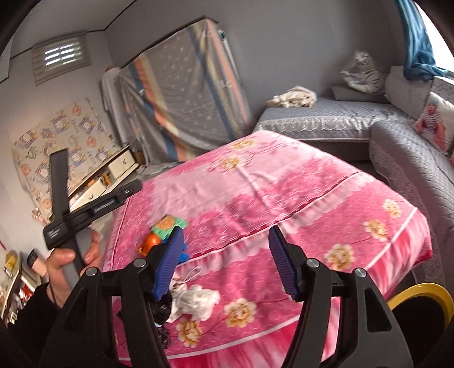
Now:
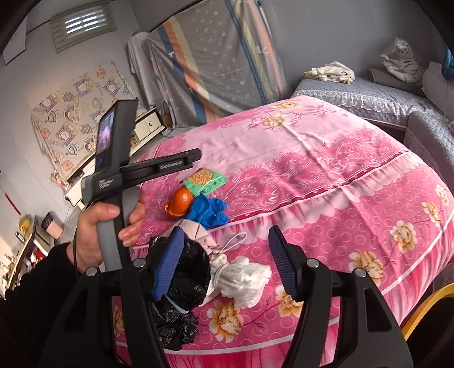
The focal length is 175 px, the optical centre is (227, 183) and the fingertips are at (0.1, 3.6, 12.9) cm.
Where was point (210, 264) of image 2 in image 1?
[174, 291]
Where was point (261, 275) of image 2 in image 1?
[209, 297]
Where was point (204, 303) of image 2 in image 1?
[172, 319]
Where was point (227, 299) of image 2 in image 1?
[189, 316]
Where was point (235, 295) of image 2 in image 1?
[192, 312]
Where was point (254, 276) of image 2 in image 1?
[203, 298]
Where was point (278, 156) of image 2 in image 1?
[230, 198]
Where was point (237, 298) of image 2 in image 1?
[193, 314]
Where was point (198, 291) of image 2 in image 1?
[163, 309]
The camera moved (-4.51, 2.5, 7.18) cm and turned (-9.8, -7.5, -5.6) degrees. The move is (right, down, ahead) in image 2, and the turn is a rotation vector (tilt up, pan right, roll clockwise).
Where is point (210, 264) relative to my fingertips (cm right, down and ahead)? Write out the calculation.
In image 1: (174, 291)
Lens distortion: too large to triangulate
Estimated depth ≈ 18.7 cm
Right of the camera ≈ -1.9 cm
Down from the camera ≈ 9.3 cm
From the fingertips = (right, down, depth) - fingertips = (-1.9, 9.3, 18.7) - (0.1, 3.6, 12.9) = (-2.0, 5.7, 5.8) cm
Would closing now pinch that exact spot? no
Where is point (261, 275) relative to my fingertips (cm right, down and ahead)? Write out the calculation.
In image 1: (209, 297)
Lens distortion: too large to triangulate
Estimated depth ≈ 16.0 cm
Right of the camera ≈ 3.5 cm
Down from the camera ≈ 9.5 cm
From the fingertips = (right, down, depth) - fingertips = (3.5, 9.5, 16.0) - (0.1, 3.6, 12.9) = (3.4, 5.9, 3.1) cm
Would closing now pinch that exact spot? no
